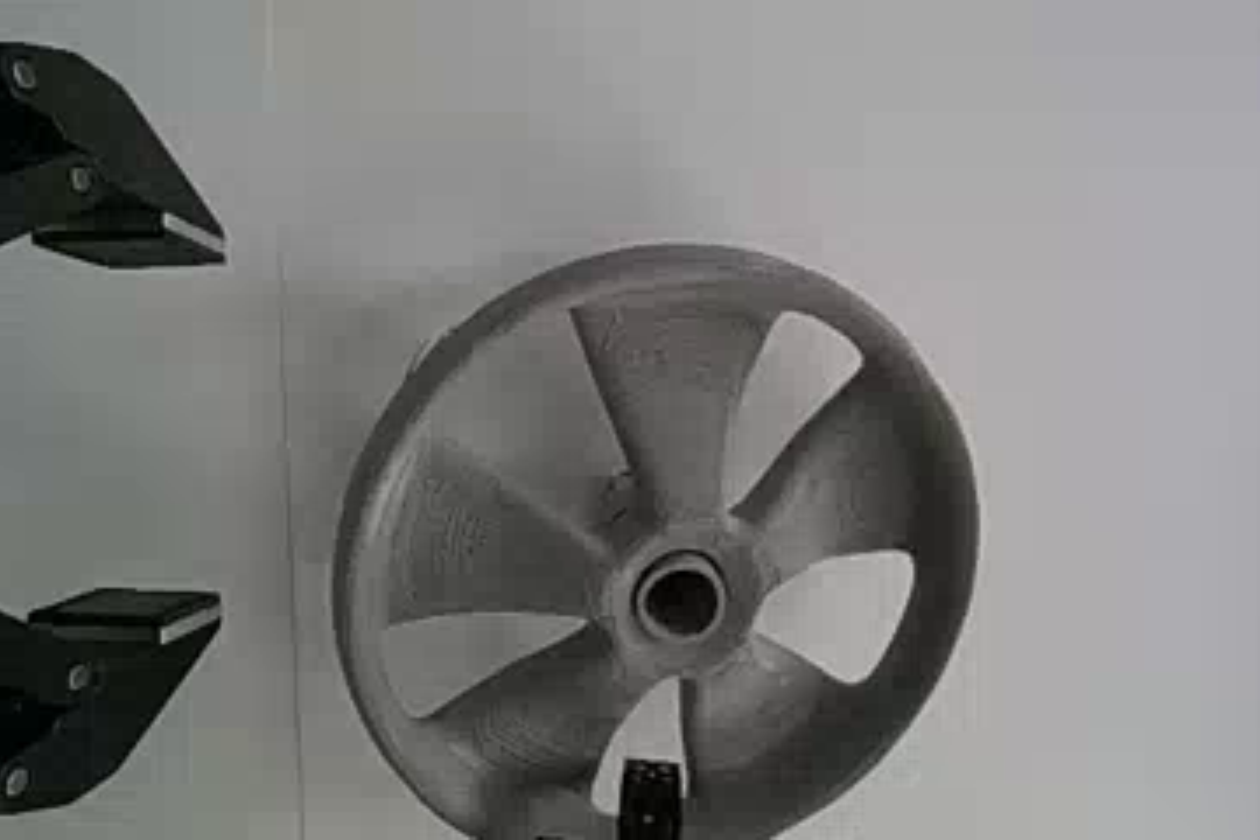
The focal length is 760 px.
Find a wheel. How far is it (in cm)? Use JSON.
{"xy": [453, 547], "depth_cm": 30.5}
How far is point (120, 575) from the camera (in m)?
0.430
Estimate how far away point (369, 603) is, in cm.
28.8
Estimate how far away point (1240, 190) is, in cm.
40.0
